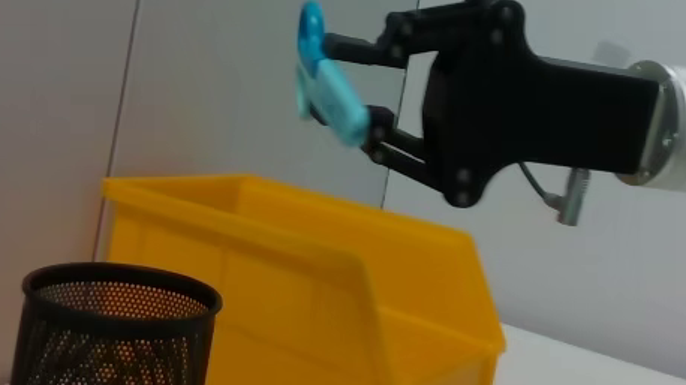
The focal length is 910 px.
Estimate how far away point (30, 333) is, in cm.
36.1
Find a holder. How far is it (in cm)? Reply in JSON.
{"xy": [110, 351], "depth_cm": 35.0}
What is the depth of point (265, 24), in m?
0.70
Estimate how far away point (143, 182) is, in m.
0.56
